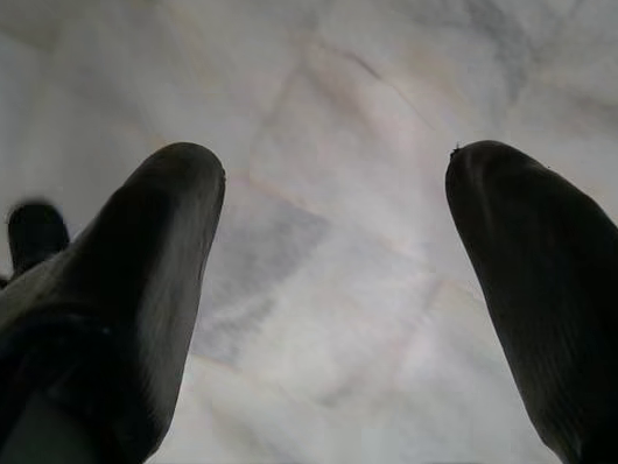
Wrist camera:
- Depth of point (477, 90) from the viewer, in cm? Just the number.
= 62.7
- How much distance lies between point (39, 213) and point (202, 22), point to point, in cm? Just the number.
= 31.5
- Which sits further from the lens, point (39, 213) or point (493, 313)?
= point (39, 213)
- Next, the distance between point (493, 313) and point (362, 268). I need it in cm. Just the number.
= 57.5
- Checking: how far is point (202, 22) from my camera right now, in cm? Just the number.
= 58.8
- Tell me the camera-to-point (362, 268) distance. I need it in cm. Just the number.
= 65.5
